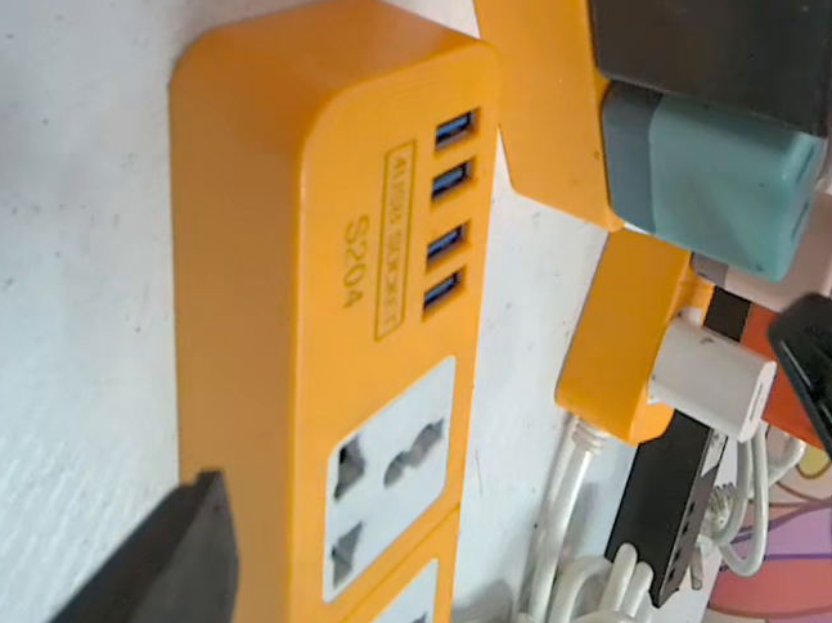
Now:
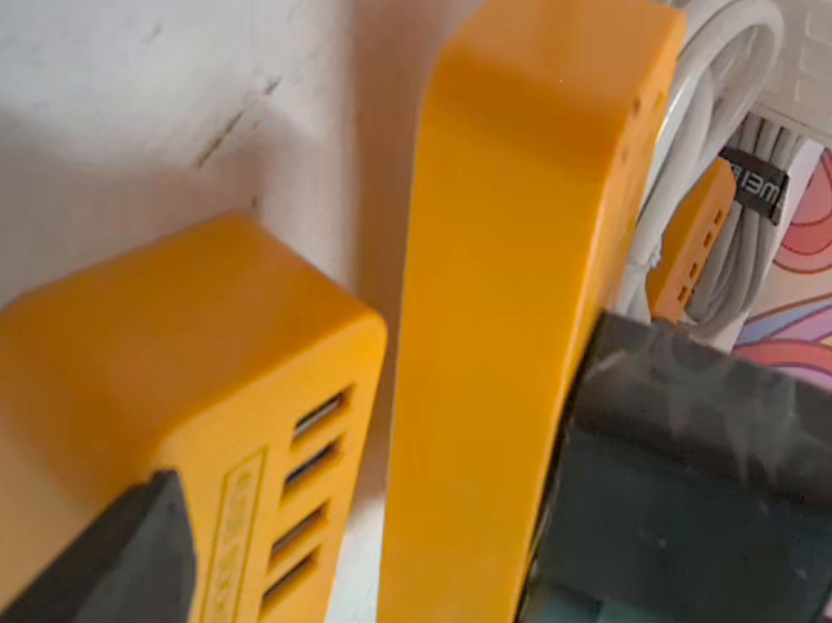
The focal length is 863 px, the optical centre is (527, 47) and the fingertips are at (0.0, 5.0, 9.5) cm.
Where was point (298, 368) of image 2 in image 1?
[432, 71]
